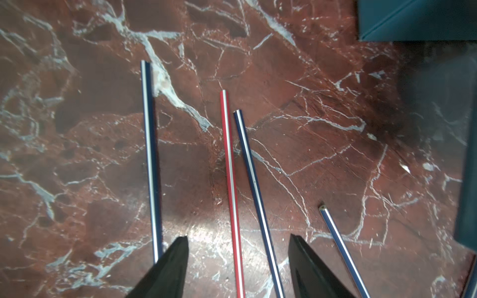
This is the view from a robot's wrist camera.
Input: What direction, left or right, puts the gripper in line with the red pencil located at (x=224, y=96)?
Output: Easy: left.
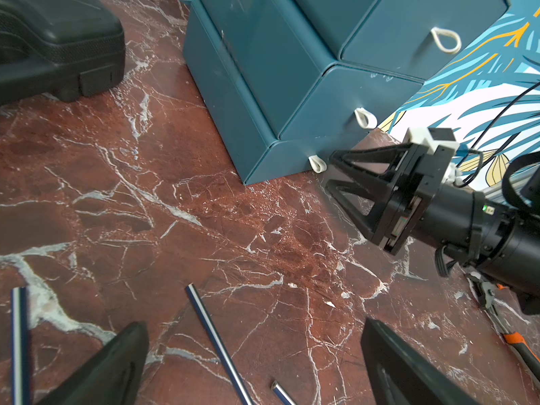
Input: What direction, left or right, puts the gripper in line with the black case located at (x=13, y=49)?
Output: Easy: left.
